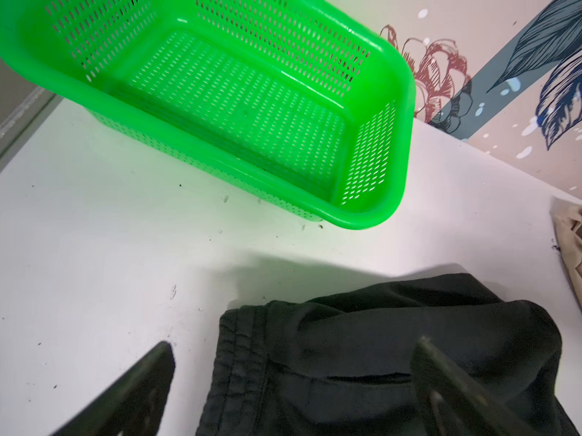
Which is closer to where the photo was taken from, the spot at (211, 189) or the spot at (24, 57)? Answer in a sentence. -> The spot at (24, 57) is nearer the lens.
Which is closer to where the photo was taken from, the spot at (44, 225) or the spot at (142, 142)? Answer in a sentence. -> The spot at (44, 225) is nearer the lens.
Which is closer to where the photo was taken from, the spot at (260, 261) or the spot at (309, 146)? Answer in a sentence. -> The spot at (260, 261) is nearer the lens.
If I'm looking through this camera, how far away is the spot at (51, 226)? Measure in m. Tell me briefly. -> Looks like 0.230m.
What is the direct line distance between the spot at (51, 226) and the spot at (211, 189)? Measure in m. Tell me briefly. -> Close to 0.148m.
